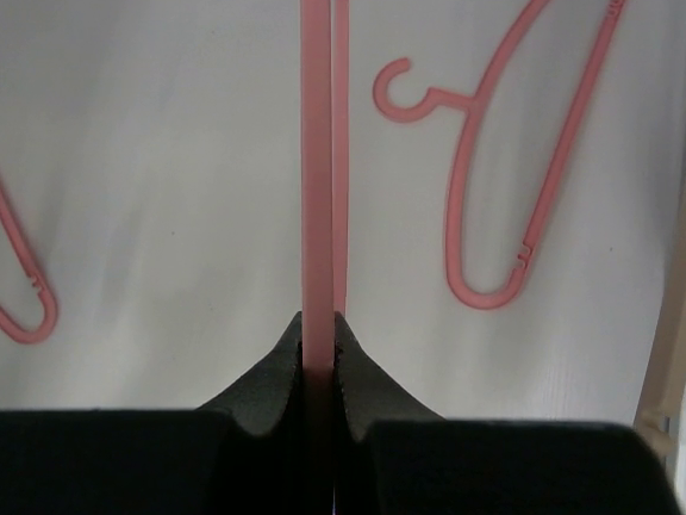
How far are the spot at pixel x=239, y=410 and the spot at pixel x=1, y=50 from each other (mm)? Leave out the unit. -> 860
How far are the spot at pixel x=581, y=360 and the spot at pixel x=133, y=304 from each other (mm)? Leave out the unit. -> 506
How far are the spot at pixel x=156, y=119 and the spot at pixel x=345, y=6 from each other (mm)? Leave out the unit. -> 284
Less than 50 mm from the camera: is that where the spot at pixel x=239, y=410 is? Return a boolean. -> False
the depth at the spot at pixel x=443, y=267 (mm)? Leave out the unit. -> 501
